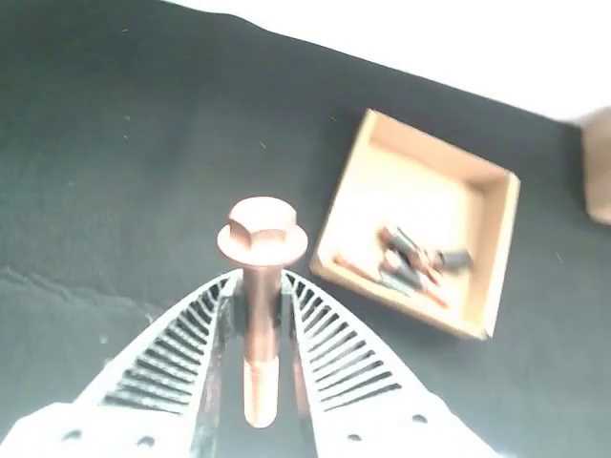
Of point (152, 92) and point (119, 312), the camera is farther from point (152, 92).
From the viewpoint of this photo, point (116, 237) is 0.361 metres away.
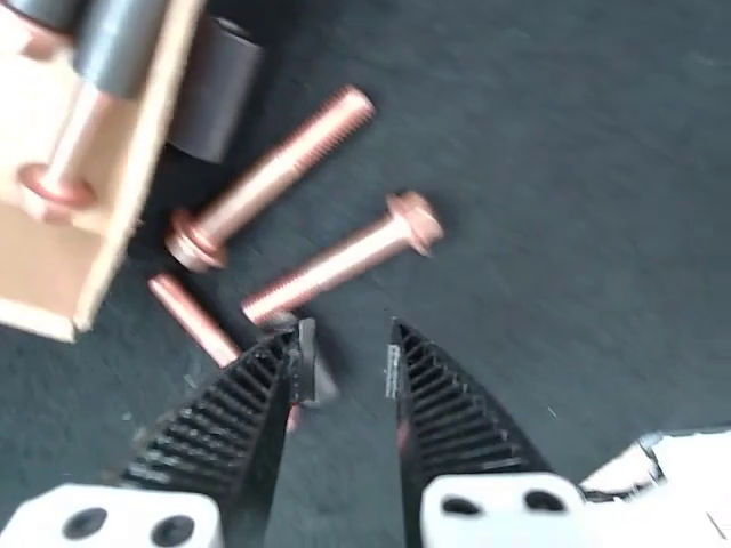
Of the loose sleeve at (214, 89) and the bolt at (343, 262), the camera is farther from the bolt.
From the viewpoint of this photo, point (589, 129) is 0.158 metres away.
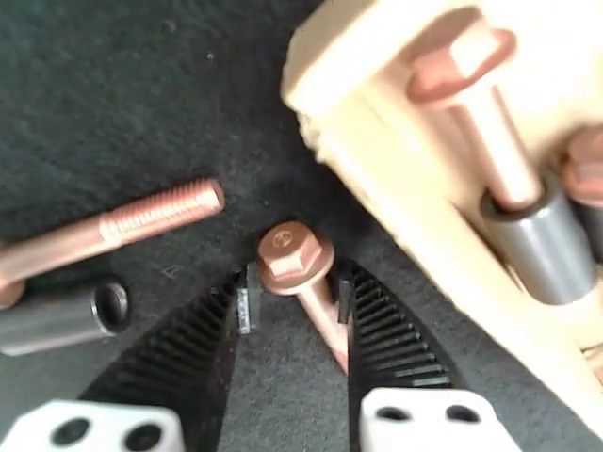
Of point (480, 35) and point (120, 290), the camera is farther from point (120, 290).
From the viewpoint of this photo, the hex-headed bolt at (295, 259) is 0.113 metres away.
